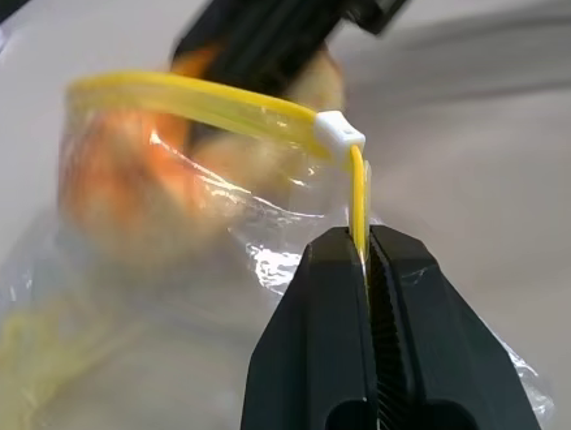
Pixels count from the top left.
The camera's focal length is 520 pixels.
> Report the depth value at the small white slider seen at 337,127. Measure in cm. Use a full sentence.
Along the camera's viewing axis, the small white slider seen at 337,127 is 9.7 cm out.
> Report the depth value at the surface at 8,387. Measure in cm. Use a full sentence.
Along the camera's viewing axis, the surface at 8,387 is 18.4 cm out.
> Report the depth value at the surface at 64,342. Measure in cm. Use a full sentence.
Along the camera's viewing axis, the surface at 64,342 is 18.7 cm out.
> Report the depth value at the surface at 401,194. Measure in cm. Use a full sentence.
Along the camera's viewing axis, the surface at 401,194 is 17.7 cm out.
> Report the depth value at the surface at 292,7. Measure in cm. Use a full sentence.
Along the camera's viewing axis, the surface at 292,7 is 14.9 cm out.
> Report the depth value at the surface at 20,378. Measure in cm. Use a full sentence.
Along the camera's viewing axis, the surface at 20,378 is 18.5 cm out.
